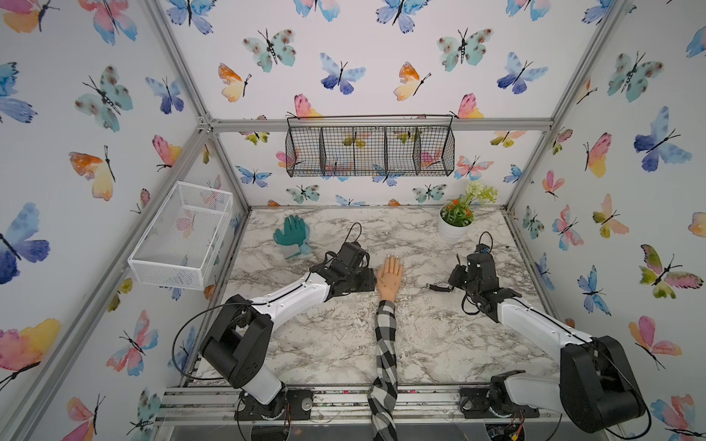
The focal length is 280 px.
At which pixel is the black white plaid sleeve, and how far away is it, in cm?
(386, 383), 74.5 cm
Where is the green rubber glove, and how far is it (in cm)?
(297, 231), 114.1 cm
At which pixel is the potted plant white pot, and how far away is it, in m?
(456, 215), 0.998 m
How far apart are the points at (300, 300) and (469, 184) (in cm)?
77.8
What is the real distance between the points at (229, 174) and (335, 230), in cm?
47.1
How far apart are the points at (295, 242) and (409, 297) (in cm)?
47.6
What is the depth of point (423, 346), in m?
0.858
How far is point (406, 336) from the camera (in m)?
0.879
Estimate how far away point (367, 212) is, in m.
1.221
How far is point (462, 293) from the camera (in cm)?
97.3
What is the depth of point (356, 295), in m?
0.965
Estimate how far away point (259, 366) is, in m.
0.482
